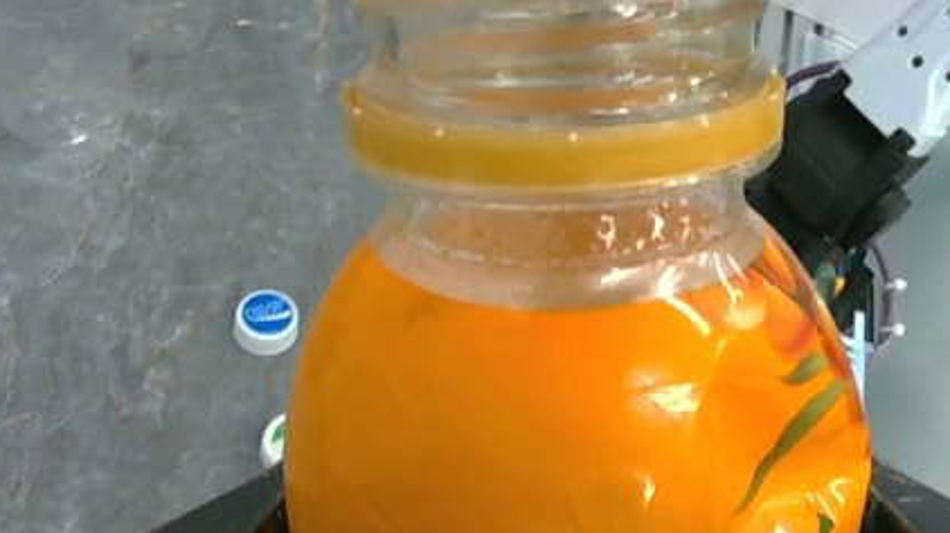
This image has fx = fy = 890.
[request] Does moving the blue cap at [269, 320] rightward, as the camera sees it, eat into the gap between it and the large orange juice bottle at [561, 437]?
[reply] Yes
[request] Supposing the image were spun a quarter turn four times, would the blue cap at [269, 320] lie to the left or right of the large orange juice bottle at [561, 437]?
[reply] Left
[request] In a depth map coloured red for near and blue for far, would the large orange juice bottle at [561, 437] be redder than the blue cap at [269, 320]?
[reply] Yes
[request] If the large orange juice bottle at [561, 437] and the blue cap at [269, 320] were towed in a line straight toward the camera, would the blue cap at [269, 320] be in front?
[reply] No
